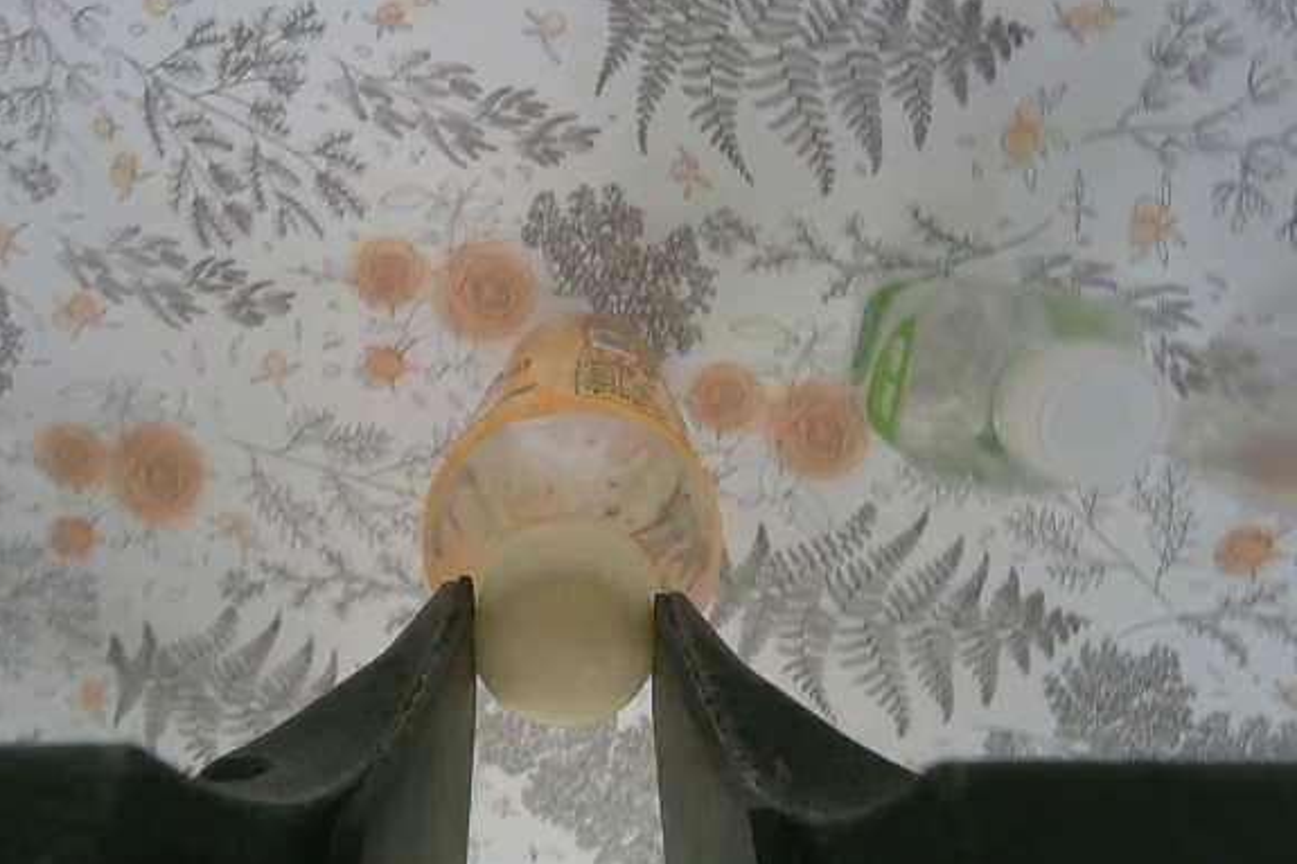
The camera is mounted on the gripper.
Which of the rose near column 488, row 280 or the pale yellowish cap near column 567, row 585 would a wiper moving downward from the image's top border reach sooner? -> the rose
Rejecting the object shown higher in the frame, which of the rose near column 488, row 280 or the pale yellowish cap near column 567, row 585 would be chosen? -> the pale yellowish cap
In a depth visualization where nearer surfaces are drawn brighter, which would appear darker, the pale yellowish cap near column 567, row 585 or the rose near column 488, row 280? -> the rose
